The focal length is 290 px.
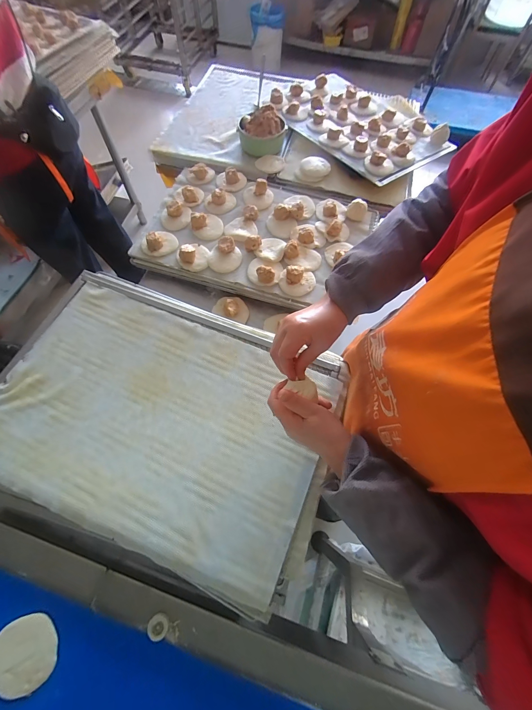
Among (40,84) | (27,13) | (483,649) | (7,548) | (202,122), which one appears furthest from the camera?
(27,13)

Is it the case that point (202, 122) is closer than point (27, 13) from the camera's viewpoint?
Yes

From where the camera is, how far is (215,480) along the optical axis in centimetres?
48.0

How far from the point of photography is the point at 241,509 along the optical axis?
1.506ft

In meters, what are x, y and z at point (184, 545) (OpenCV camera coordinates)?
(-0.125, 0.292, 0.439)

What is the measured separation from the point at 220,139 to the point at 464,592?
1223mm

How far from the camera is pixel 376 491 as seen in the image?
1.009 ft

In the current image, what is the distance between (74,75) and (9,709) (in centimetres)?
183.9

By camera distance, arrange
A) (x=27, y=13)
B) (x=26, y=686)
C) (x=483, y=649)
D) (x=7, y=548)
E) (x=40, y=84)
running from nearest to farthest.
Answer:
(x=483, y=649)
(x=26, y=686)
(x=7, y=548)
(x=40, y=84)
(x=27, y=13)

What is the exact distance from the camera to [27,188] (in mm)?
918

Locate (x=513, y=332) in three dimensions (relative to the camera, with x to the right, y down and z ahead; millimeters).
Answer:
(157, -15, 182)

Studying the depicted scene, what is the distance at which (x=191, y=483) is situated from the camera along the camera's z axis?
477 mm

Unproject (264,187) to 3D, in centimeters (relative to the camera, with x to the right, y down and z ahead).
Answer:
(-0.4, -48.9, 83.6)

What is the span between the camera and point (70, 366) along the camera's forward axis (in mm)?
554

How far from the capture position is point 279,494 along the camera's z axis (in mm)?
469

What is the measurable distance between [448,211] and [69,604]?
79.4 cm

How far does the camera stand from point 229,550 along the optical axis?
43.6cm

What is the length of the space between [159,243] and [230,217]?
0.711 ft

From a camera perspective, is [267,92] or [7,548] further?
[267,92]

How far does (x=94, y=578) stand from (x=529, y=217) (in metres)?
0.710

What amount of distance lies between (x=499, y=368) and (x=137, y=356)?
1.846 ft

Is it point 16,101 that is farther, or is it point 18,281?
point 18,281

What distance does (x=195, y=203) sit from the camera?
0.837 meters
